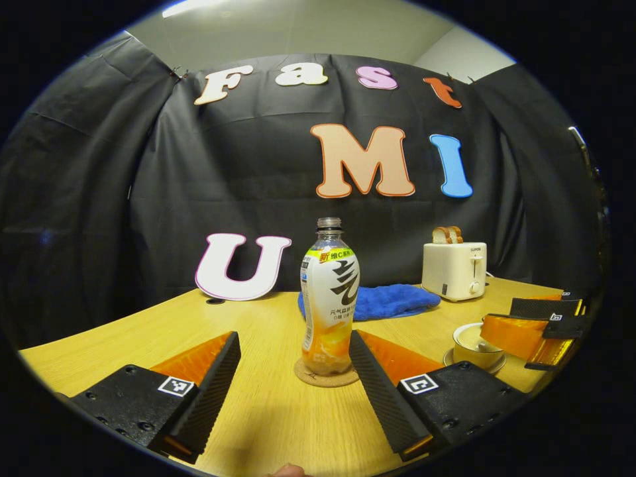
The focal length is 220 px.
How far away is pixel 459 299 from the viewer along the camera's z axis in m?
0.427

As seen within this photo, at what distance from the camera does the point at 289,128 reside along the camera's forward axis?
679 mm

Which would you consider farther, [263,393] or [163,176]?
[163,176]

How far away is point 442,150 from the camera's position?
0.697 meters

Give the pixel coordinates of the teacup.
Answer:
[476,339]

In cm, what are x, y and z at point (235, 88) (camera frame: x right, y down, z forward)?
(-33.9, -78.0, 67.0)

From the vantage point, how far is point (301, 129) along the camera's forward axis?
26.82 inches

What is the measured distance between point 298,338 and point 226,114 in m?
0.910

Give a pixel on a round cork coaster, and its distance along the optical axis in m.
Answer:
(324, 381), 0.185 m

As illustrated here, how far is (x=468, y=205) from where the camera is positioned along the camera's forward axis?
68.3cm

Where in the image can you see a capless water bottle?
(329, 298)

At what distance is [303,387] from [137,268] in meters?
0.736

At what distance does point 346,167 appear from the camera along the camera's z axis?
686 millimetres

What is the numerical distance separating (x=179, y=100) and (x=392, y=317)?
121.5 centimetres

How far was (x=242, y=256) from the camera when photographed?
68.4 centimetres

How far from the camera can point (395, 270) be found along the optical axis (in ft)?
2.299

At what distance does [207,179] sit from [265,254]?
0.380 m

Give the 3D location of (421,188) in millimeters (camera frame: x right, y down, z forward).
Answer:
(387, -210, 702)

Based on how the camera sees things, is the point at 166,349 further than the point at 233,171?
No

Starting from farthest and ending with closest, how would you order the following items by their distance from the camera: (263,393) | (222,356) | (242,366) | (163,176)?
(163,176), (242,366), (263,393), (222,356)
